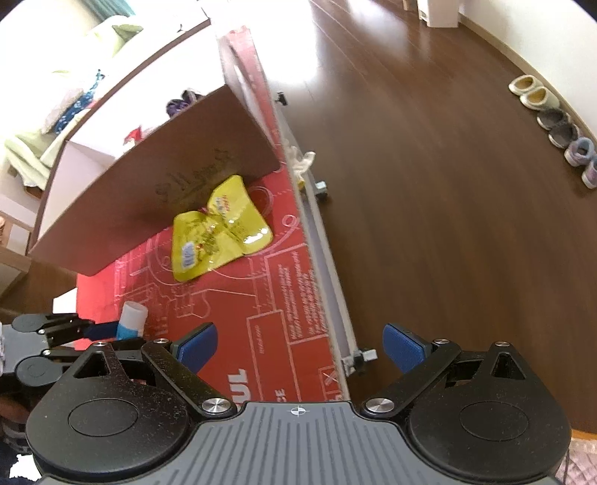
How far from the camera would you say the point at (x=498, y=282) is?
29.6 in
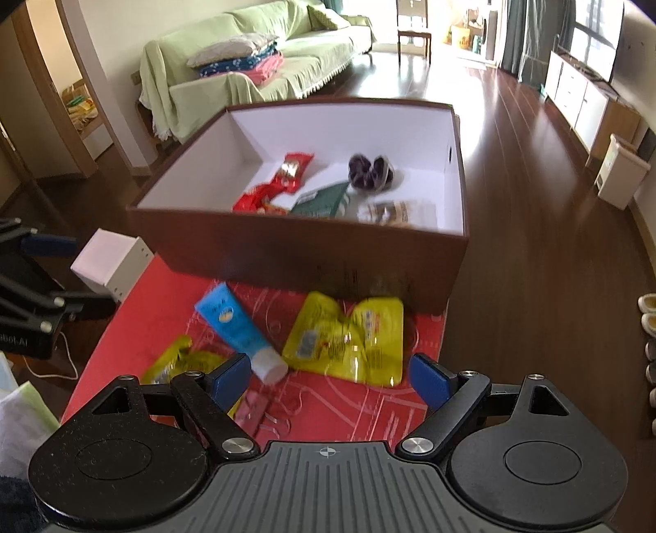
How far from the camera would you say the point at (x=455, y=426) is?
2.5 in
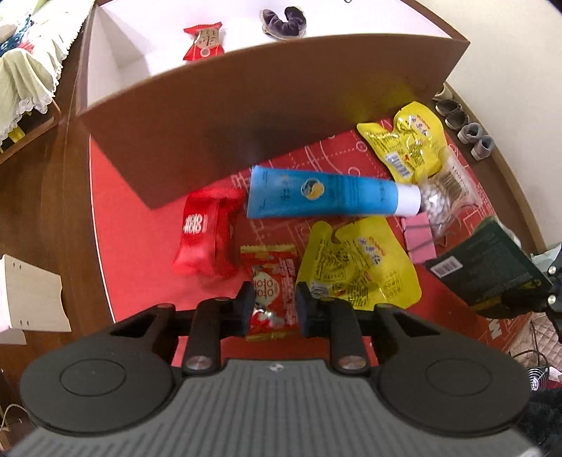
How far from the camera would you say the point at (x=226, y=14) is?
10.7 in
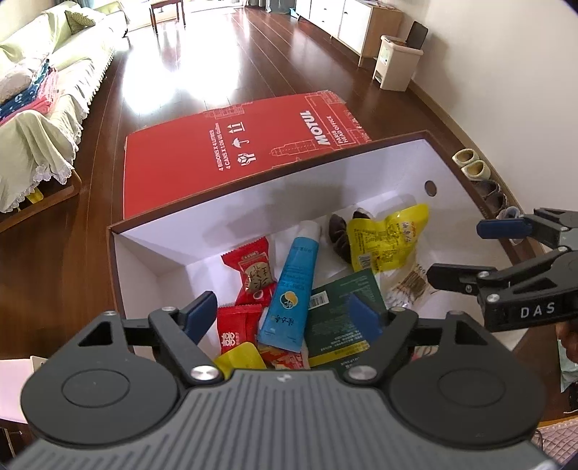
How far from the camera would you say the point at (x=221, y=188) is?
8.2 in
